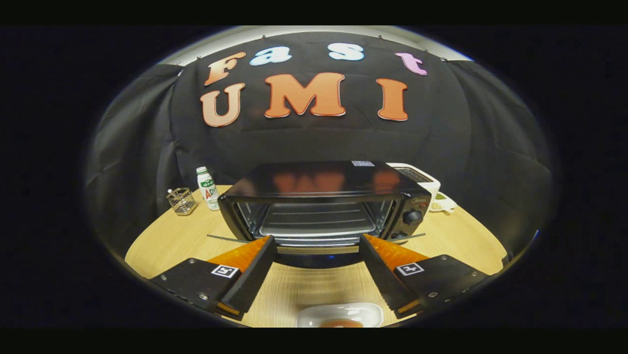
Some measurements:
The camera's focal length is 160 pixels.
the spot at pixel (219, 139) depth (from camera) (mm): 835
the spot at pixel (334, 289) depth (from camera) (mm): 210
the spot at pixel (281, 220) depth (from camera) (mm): 331
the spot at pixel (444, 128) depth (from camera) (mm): 681
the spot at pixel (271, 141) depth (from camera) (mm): 820
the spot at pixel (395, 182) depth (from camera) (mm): 257
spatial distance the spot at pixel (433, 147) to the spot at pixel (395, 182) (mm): 769
